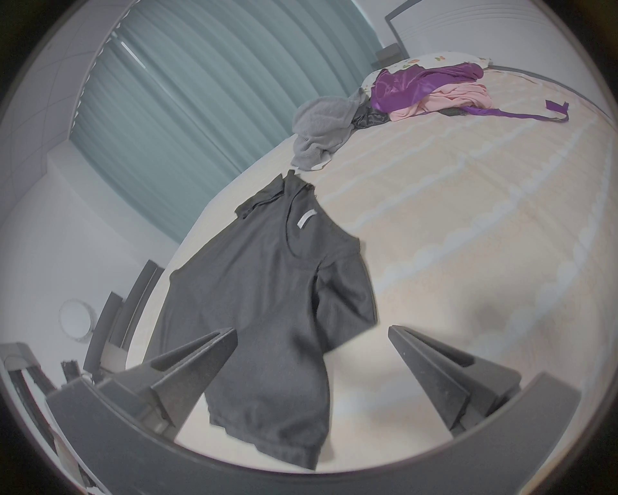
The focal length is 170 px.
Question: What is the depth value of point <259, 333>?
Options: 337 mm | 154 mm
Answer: 154 mm

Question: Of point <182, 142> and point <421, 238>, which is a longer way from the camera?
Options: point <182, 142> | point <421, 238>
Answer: point <182, 142>

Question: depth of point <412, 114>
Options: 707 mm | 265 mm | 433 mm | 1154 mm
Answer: 265 mm

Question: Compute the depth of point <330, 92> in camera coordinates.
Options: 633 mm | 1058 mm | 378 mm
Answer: 1058 mm

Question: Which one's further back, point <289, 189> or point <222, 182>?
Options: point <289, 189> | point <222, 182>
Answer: point <222, 182>

